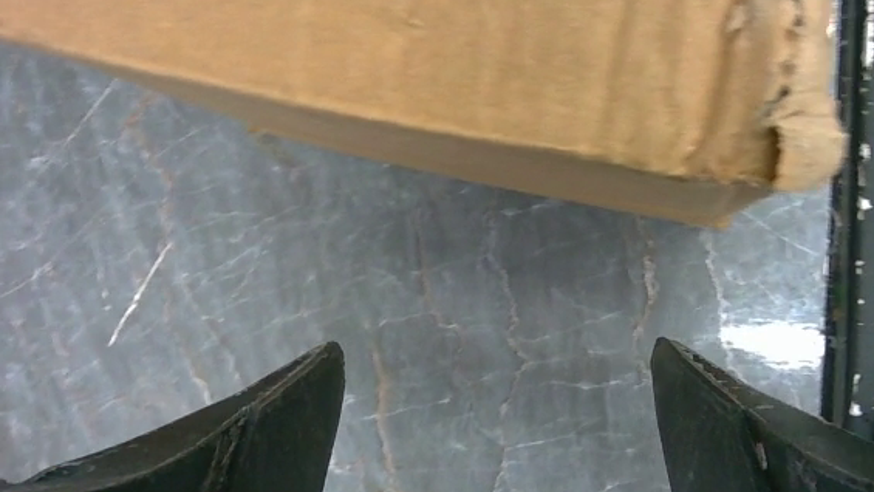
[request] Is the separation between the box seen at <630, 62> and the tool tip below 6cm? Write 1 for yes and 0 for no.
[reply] 0
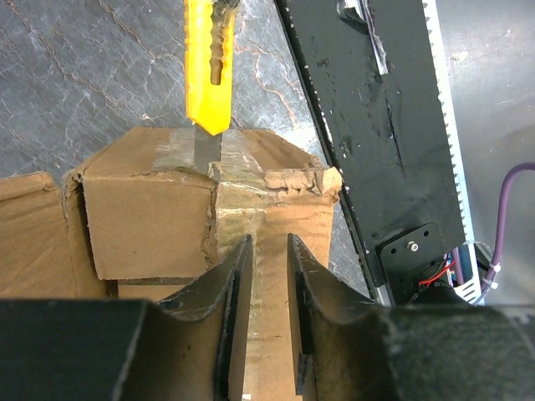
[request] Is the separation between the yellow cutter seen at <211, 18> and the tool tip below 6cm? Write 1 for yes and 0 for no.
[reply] 0
